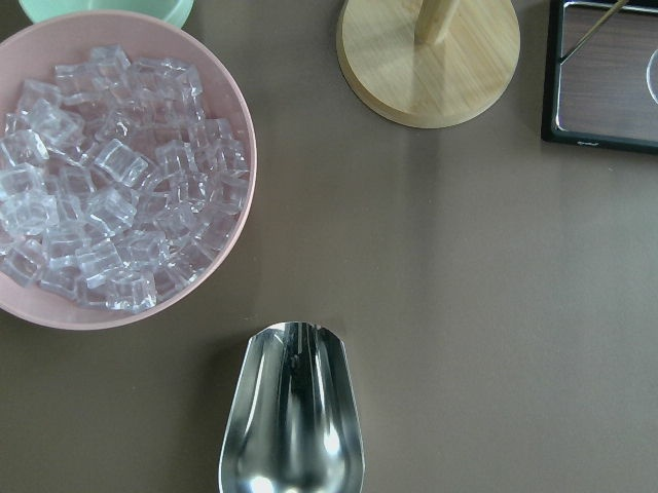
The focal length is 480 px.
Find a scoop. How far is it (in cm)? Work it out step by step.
Position in the image: (293, 431)
Edges: (231, 407), (355, 407)
Size in pixels = 355 − 231 = 124 px
Real size ≈ 8.6 cm
Distance = focal length × real size ÷ size in pixels = 480 × 8.6 ÷ 124 = 33.3 cm
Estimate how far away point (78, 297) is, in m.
0.31
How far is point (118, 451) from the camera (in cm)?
35.9
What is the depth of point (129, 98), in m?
0.34
